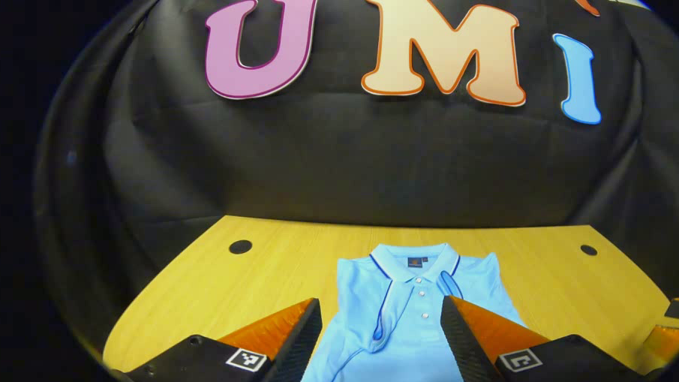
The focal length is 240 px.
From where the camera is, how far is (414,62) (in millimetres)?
360

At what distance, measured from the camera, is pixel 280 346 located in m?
0.084

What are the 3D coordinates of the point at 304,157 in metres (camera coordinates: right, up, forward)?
(-0.071, 0.078, 0.480)

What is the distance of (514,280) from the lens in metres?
0.307

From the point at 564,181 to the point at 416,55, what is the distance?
1.611 ft

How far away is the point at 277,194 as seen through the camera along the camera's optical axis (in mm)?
537

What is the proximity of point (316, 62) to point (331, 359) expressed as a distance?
20.48 inches

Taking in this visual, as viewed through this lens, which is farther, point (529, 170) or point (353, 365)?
point (529, 170)

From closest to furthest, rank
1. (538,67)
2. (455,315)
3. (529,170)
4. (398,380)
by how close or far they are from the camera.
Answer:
1. (455,315)
2. (398,380)
3. (538,67)
4. (529,170)

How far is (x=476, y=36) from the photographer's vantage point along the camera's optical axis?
311 millimetres

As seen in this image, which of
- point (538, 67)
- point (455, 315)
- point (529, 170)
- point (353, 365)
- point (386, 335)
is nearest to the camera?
point (455, 315)

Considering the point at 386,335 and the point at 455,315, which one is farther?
the point at 386,335

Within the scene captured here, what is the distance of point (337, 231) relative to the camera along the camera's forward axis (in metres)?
0.530

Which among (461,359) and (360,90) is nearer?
(461,359)

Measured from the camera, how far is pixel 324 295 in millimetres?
340

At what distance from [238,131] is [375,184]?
12.77 inches

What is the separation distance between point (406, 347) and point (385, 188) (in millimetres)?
344

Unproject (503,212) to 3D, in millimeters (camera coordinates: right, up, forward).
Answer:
(381, -53, 466)

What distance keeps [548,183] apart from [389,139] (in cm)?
40.8

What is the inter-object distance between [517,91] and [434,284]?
45.1 centimetres

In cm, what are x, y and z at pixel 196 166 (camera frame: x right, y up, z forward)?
(-36.4, 7.4, 52.7)

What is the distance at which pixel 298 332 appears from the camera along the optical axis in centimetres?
9.8

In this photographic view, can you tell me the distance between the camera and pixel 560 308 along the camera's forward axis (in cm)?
21.1
